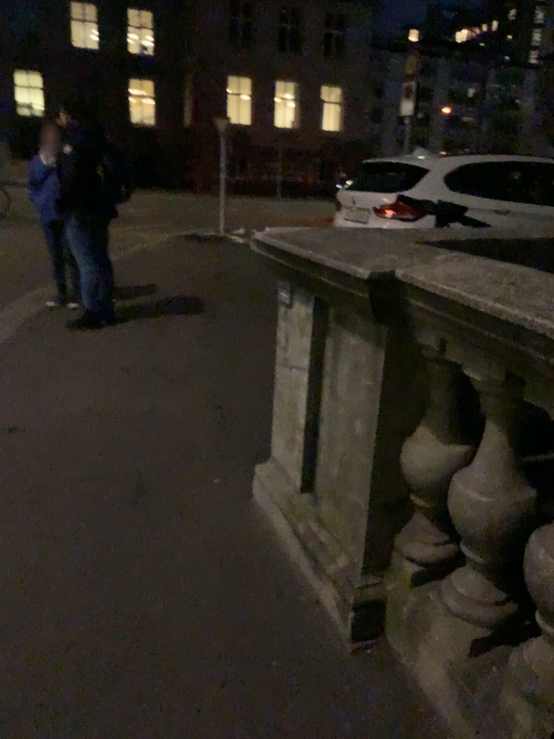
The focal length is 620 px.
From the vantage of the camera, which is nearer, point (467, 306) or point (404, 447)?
point (467, 306)

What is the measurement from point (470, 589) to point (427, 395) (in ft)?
1.56

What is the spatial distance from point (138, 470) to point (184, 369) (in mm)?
1364

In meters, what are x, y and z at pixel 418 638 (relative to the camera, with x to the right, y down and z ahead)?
(0.36, 0.70, 1.57)

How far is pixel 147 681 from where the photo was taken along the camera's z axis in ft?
5.22

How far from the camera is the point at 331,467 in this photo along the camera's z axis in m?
1.85

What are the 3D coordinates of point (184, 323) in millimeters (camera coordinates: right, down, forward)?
(-732, -305, 4965)

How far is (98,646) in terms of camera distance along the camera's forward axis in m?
1.69

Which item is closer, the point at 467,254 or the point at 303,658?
the point at 467,254

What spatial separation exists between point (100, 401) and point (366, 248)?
7.25ft

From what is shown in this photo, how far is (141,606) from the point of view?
72.6 inches

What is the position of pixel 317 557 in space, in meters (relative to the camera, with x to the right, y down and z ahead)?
(0.13, 0.60, 1.89)

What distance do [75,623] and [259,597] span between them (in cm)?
54

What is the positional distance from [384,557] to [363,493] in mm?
213

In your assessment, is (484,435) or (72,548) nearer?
(484,435)

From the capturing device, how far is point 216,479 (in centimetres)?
258

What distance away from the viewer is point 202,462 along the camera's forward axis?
272 cm

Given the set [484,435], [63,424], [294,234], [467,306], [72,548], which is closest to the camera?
[467,306]

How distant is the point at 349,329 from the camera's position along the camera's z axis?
1640 millimetres

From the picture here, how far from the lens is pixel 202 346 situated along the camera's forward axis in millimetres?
4410

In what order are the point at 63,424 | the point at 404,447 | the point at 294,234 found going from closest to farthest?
1. the point at 404,447
2. the point at 294,234
3. the point at 63,424

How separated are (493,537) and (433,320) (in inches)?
19.7

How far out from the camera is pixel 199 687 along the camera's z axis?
5.18 feet
